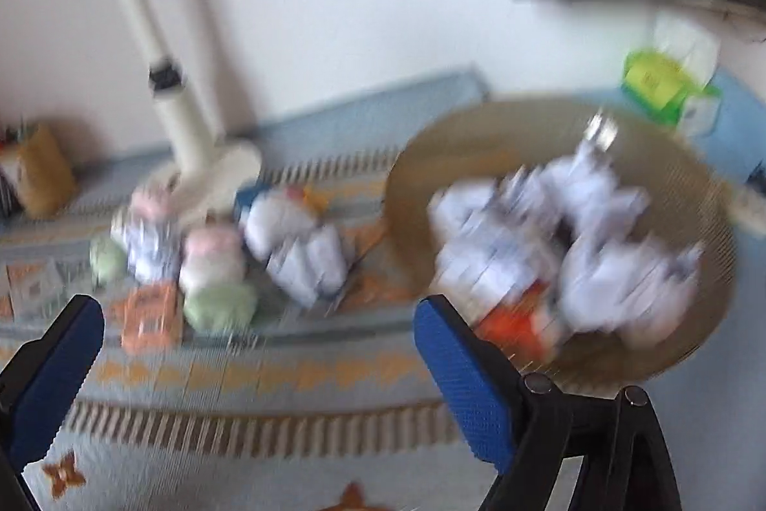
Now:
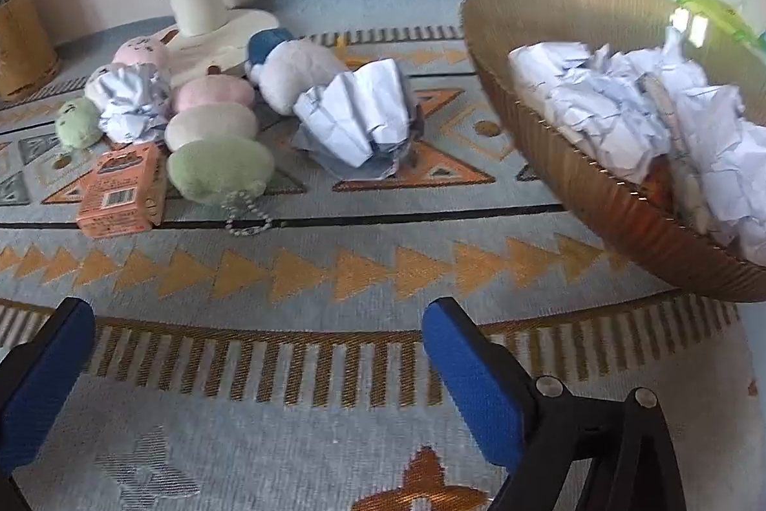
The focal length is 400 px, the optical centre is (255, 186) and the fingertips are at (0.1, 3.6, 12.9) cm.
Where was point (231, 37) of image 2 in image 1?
[223, 177]
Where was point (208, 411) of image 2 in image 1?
[220, 463]
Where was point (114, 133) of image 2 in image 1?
[140, 275]
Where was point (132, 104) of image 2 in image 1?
[152, 255]
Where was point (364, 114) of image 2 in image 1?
[314, 269]
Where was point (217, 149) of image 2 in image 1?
[217, 297]
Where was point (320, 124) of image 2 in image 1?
[286, 275]
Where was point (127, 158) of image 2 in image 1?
[152, 297]
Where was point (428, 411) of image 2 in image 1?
[355, 459]
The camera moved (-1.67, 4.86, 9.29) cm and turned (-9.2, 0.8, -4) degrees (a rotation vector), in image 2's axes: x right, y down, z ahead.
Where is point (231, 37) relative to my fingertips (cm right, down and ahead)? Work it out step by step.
Same point in image 1: (223, 177)
Lens distortion: too large to triangulate
Depth by eye: about 33.6 cm
Right of the camera: about -2.1 cm
Down from the camera: about -13.2 cm
From the fingertips = (right, down, depth) - fingertips = (-2.1, -13.2, 33.6) - (0.1, 3.6, 12.9) = (-2.2, -16.8, 20.7) cm
Would the fingertips close on that exact spot? no
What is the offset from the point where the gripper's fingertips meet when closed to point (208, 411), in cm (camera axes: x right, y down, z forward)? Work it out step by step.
Same point in image 1: (220, 463)
Lens distortion: too large to triangulate
Depth by eye: about 13.5 cm
Right of the camera: about -1.8 cm
Down from the camera: about 8.6 cm
From the fingertips = (right, down, depth) - fingertips = (-1.8, 8.6, 13.5) - (0.1, 3.6, 12.9) = (-1.9, 5.0, 0.6) cm
Would the fingertips close on that exact spot? no
